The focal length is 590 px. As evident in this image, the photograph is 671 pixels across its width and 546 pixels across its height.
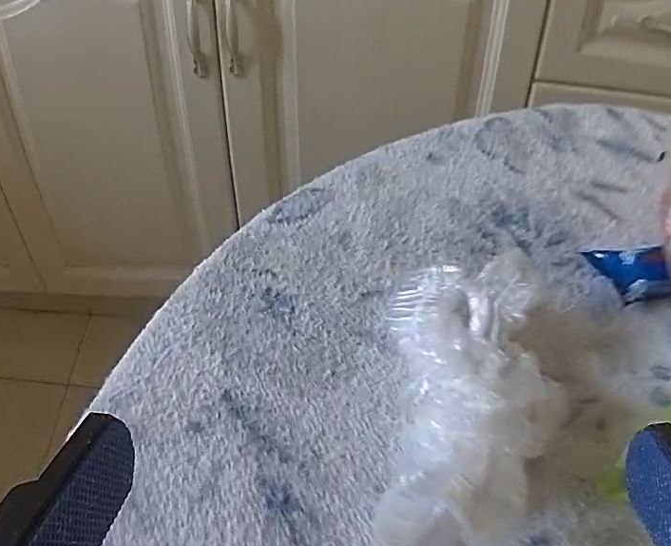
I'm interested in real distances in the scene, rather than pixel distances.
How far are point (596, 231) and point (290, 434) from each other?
0.166 meters

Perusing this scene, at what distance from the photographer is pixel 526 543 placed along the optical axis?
0.162 metres

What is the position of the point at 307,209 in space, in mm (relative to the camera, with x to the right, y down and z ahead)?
(-13, -28, 266)

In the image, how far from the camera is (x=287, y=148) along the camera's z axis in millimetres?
820

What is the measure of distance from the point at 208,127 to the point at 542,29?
461mm

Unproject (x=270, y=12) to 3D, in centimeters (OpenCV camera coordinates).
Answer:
(-8.2, -31.2, 67.3)

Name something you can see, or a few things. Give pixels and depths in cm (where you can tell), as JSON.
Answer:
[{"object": "crumpled clear plastic wrap", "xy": [469, 399]}, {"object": "blue wrapper", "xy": [631, 270], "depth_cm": 22.8}]

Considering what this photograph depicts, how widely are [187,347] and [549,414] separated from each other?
5.07 inches

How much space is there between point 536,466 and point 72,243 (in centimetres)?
94.5

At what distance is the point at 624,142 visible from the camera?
30.9 centimetres

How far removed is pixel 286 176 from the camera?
2.803 ft

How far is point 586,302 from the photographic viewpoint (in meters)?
0.229

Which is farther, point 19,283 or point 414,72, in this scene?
point 19,283

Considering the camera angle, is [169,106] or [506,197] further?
[169,106]

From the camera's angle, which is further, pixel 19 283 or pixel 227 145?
pixel 19 283

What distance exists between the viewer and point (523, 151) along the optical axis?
29.9 cm

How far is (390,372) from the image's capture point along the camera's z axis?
0.680ft

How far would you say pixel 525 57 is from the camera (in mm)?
703
